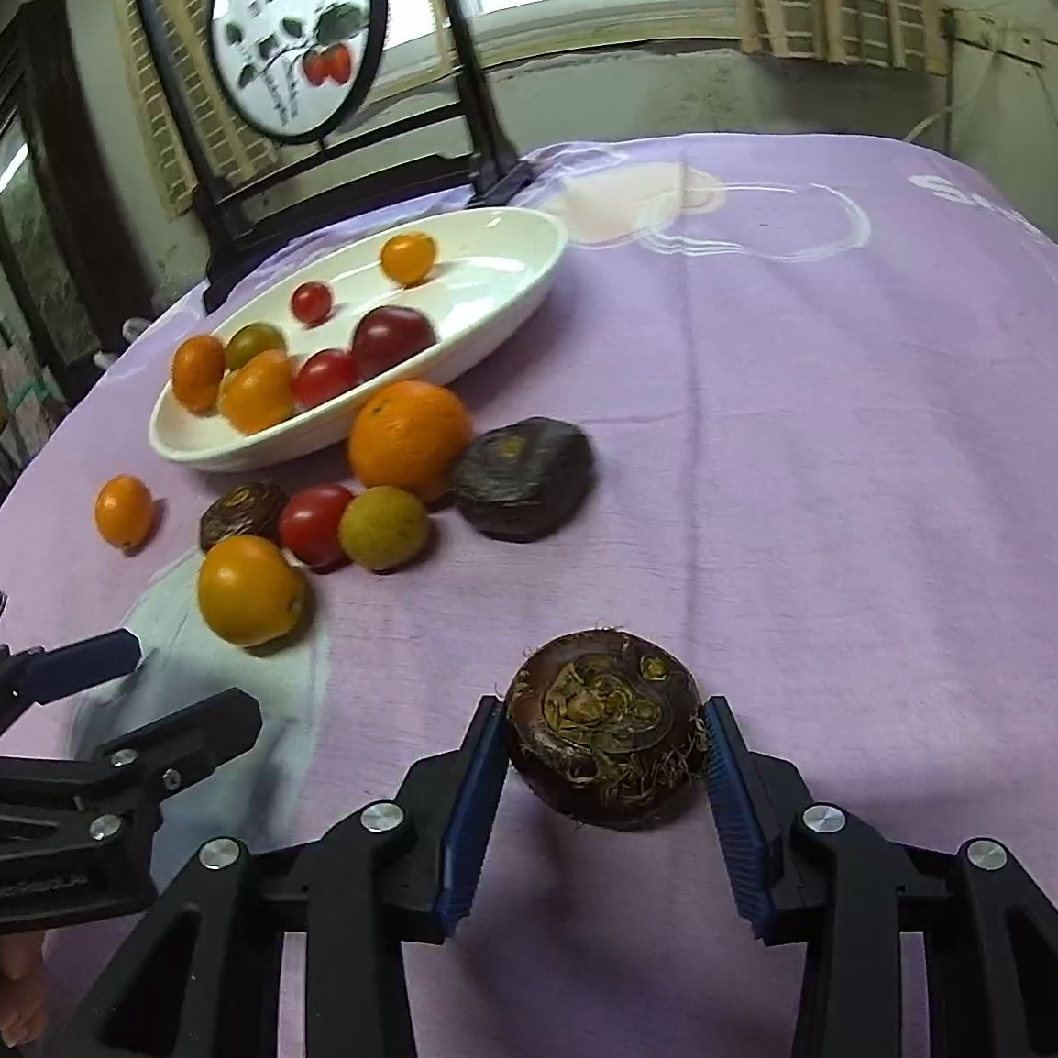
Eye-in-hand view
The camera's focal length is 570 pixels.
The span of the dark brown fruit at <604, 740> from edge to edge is 0.04 m.
